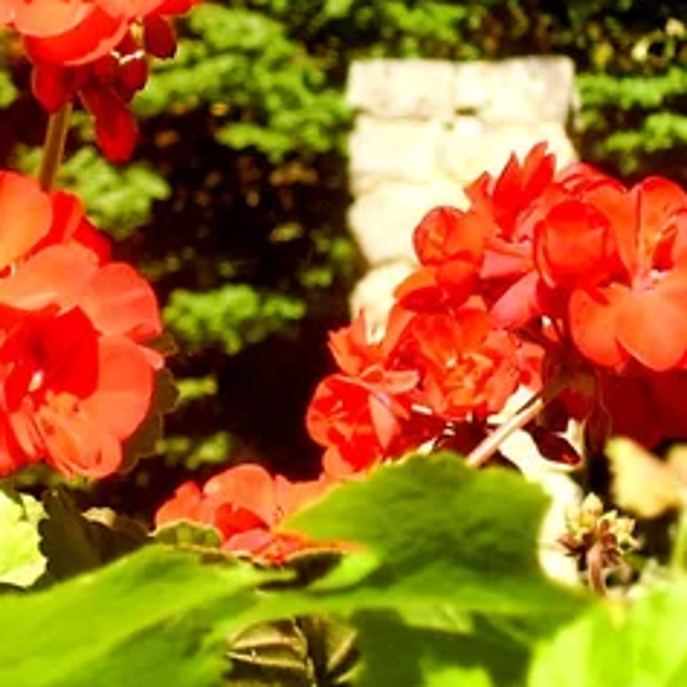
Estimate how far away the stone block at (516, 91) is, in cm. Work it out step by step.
Edge pixels: (456, 90), (575, 90)
Real size ≈ 31.9 cm
Apparent size = 575 - 456 = 119 px
Focal length ≈ 2120 px
Distance = focal length · real size / apparent size = 2120 · 31.9 / 119 = 568.3 cm
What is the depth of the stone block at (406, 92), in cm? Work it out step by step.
Edge pixels: (345, 86), (455, 86)
Real size ≈ 29.6 cm
Apparent size = 455 - 345 = 110 px
Distance = focal length · real size / apparent size = 2120 · 29.6 / 110 = 570.5 cm
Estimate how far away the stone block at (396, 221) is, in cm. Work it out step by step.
Edge pixels: (351, 203), (463, 203)
Real size ≈ 30.8 cm
Apparent size = 463 - 351 = 112 px
Distance = focal length · real size / apparent size = 2120 · 30.8 / 112 = 583.0 cm
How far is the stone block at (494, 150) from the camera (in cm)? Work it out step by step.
Edge pixels: (437, 161), (567, 133)
Real size ≈ 35.9 cm
Apparent size = √((567 - 437)² + (161 - 133)²) = 133 px
Distance = focal length · real size / apparent size = 2120 · 35.9 / 133 = 572.2 cm
